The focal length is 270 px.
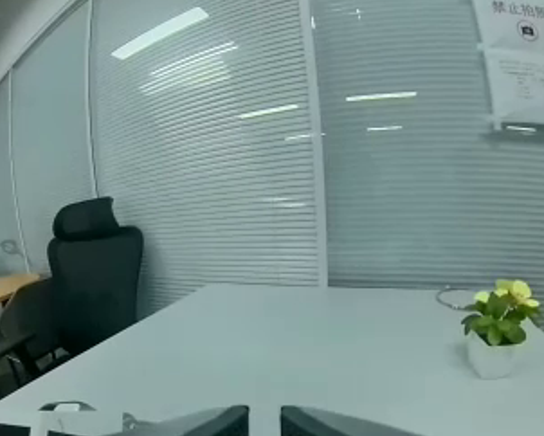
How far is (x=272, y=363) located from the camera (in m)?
0.435

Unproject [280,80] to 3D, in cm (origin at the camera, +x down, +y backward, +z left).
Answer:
(-43.8, -84.1, -2.5)

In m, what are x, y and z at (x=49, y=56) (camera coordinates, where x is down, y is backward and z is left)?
(-0.995, -1.257, 1.272)

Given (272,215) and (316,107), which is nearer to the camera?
(316,107)

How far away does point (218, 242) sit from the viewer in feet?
3.147

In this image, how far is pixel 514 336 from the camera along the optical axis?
28.6 cm

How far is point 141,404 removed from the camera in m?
0.331

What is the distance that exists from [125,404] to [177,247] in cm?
73.2

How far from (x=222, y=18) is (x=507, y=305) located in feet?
3.730

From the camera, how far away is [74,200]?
4.063 feet

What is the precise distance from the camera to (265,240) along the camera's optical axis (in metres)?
0.897

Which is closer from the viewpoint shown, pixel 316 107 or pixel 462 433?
pixel 462 433

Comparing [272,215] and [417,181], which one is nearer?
[417,181]

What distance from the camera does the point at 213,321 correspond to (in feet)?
2.063

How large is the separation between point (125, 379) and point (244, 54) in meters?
0.974

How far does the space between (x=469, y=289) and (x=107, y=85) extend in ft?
5.246

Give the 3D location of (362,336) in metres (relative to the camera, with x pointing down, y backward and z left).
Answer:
(0.237, -0.505, -0.188)

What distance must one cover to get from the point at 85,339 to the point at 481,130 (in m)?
1.637

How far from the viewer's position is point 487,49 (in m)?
0.626

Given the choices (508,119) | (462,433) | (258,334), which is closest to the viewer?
(462,433)

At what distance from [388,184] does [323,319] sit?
440 mm

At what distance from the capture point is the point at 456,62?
2.206ft

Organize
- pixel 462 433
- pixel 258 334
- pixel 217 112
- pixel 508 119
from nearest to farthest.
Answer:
pixel 462 433
pixel 258 334
pixel 508 119
pixel 217 112
